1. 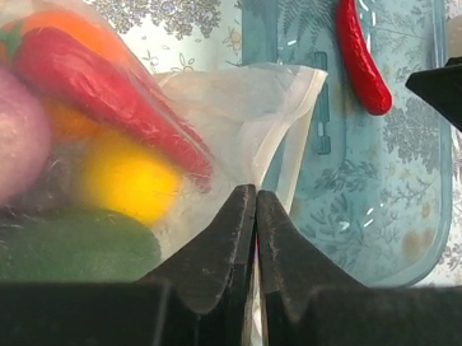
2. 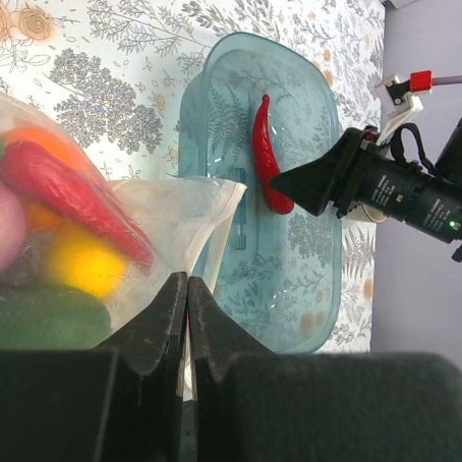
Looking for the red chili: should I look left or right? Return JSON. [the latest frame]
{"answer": "left"}

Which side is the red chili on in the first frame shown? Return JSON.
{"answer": "right"}

